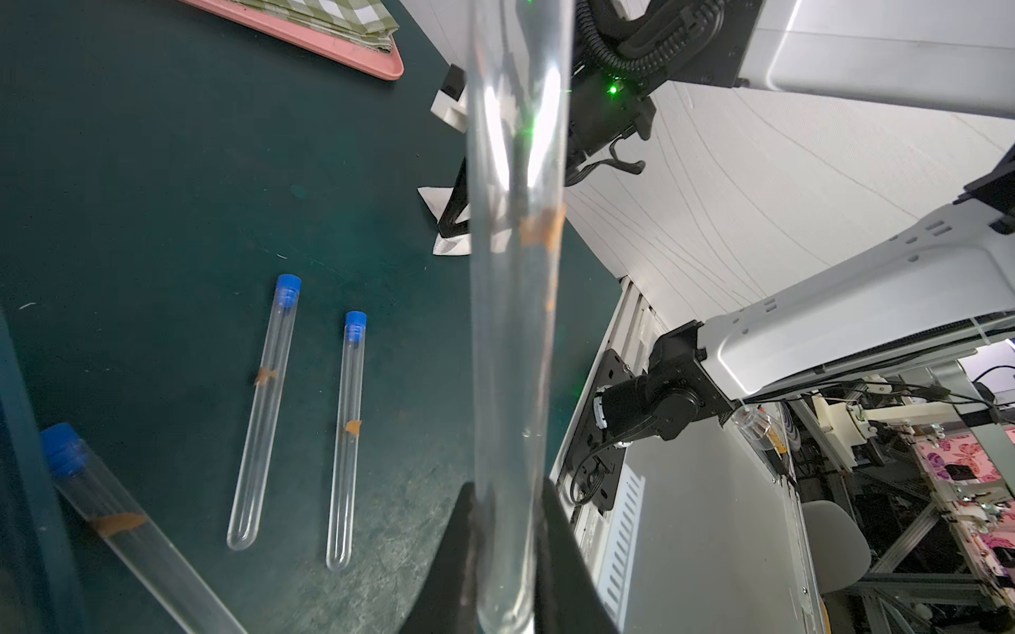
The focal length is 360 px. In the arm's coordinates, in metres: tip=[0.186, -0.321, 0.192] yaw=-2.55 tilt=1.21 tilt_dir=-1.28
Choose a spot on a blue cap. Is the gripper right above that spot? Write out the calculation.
Blue cap: pixel (287, 287)
Going straight down, the gripper lands at: (313, 551)
Offset right in the image ≈ -0.065 m
Offset up in the image ≈ 0.146 m
Image right, in the arm's axes = (cos(yaw), sin(yaw)) = (cos(-2.55), sin(-2.55)) = (-0.830, -0.558)
Image up, in the arm's axes = (-sin(yaw), cos(yaw)) = (0.558, -0.830)
Move = offset right × image right + offset up × image up = -0.065 × (-0.830, -0.558) + 0.146 × (0.558, -0.830) = (0.135, -0.085) m
Goal = tip + move = (0.186, -0.321) + (0.135, -0.085) = (0.321, -0.406) m
Distance to move = √(0.135² + (-0.085)²) = 0.160 m
Lined up (within 0.02 m)? 0.160 ≥ 0.02, so no
